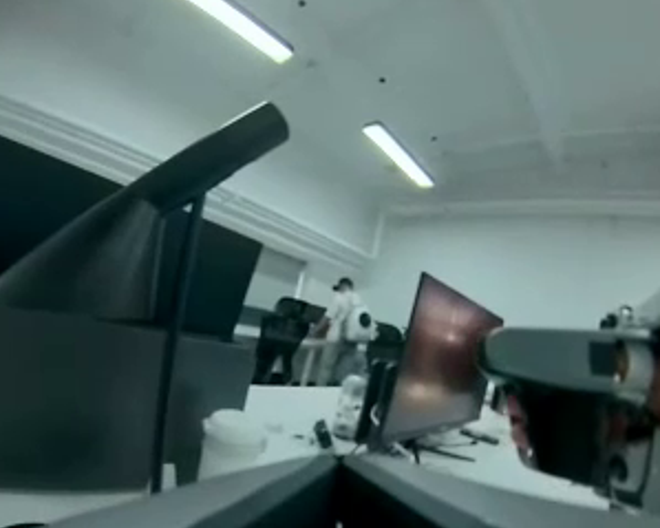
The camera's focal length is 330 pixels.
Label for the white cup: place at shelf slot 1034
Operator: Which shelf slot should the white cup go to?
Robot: The white cup should go to shelf slot 1034.
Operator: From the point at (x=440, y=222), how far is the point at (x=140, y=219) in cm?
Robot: That's roughly 476 centimetres.
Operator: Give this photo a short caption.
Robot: Robot's view of a cluttered office desk
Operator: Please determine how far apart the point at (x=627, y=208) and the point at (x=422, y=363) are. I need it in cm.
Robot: I'd say 390 centimetres.
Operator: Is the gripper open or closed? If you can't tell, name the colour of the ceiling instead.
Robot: Can't tell; the ceiling is whitish grey
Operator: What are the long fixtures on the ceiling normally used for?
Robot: Lighting the room
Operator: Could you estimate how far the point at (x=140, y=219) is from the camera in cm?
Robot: Somewhere near 26 centimetres.
